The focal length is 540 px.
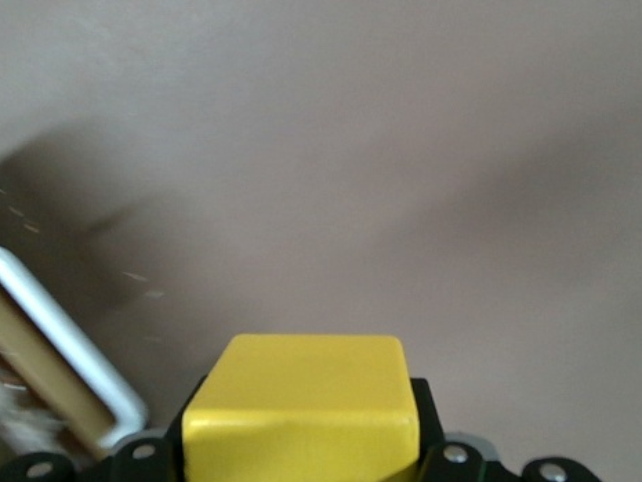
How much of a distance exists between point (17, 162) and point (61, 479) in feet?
1.46

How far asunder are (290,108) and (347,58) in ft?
0.21

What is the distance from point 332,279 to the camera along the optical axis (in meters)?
0.51

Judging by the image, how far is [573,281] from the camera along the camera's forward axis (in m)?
0.51

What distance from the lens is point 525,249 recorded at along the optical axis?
1.645ft

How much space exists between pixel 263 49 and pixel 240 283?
8.50 inches

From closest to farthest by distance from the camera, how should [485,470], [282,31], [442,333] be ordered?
1. [485,470]
2. [282,31]
3. [442,333]

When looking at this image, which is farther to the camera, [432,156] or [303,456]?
[432,156]

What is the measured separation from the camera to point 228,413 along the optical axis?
0.404 feet

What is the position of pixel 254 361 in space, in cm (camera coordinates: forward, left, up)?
(15.2, 1.8, -3.3)

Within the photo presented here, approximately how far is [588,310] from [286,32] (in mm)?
393

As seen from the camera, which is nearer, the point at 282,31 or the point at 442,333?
the point at 282,31

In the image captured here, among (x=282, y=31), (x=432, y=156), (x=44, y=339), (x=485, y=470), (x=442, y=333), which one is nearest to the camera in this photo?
(x=485, y=470)

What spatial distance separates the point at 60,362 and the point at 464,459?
34.5cm

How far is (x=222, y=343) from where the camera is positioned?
538 mm

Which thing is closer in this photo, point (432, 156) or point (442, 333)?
point (432, 156)

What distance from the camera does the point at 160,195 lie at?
19.28 inches

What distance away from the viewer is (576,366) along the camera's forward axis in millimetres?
543

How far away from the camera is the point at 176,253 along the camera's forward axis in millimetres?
507

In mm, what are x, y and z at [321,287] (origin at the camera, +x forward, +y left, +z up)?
(517, -1, -45)

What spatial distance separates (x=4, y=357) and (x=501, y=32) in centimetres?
44.2

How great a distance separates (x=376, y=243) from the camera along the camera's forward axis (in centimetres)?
50.1

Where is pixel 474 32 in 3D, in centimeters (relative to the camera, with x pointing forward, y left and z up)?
(43.9, -13.0, 17.8)
